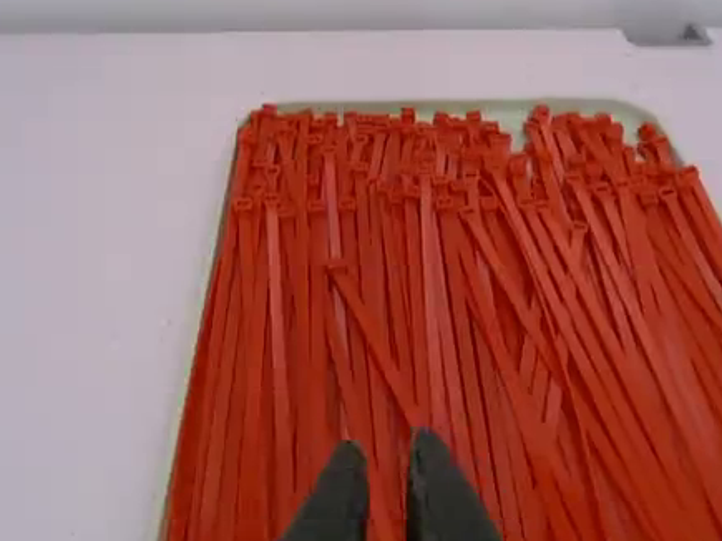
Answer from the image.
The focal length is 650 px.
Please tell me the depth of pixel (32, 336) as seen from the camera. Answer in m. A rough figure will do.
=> Approx. 0.29 meters
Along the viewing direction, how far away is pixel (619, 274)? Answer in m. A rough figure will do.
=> Approx. 0.30 meters
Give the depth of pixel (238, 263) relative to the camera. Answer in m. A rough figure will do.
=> Approx. 0.32 meters
